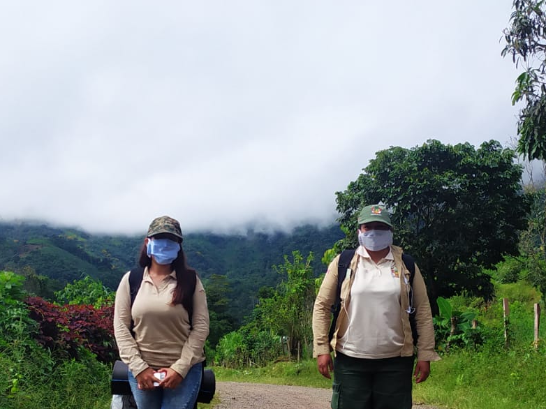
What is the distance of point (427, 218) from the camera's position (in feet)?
73.4

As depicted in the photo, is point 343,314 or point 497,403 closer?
point 343,314

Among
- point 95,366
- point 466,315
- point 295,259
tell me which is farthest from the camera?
point 295,259

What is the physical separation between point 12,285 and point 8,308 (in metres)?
0.34

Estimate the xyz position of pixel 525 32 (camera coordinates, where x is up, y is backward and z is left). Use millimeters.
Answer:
(2421, -10038, -3601)

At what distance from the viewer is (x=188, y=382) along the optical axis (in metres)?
4.17

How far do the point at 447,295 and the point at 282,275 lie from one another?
657 inches

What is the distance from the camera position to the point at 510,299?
28.8 m

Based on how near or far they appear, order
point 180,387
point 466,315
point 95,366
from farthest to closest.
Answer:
point 466,315, point 95,366, point 180,387

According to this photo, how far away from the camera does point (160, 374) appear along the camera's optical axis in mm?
4043

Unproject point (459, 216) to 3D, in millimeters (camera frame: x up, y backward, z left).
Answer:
(-433, -21994, -6010)

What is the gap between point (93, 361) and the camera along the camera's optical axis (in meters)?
9.96

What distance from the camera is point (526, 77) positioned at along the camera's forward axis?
32.3ft

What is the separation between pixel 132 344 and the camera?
13.5 ft

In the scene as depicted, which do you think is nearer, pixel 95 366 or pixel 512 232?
pixel 95 366

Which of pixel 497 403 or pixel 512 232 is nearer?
pixel 497 403

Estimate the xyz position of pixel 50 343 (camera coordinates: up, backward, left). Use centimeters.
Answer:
(-191, -919, 304)

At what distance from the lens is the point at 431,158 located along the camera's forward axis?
2268 centimetres

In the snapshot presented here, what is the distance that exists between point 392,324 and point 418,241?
18.3 metres

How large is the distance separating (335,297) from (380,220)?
1.93ft

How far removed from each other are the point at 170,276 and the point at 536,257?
2603 cm

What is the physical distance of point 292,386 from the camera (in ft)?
64.8

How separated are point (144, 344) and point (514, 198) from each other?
811 inches
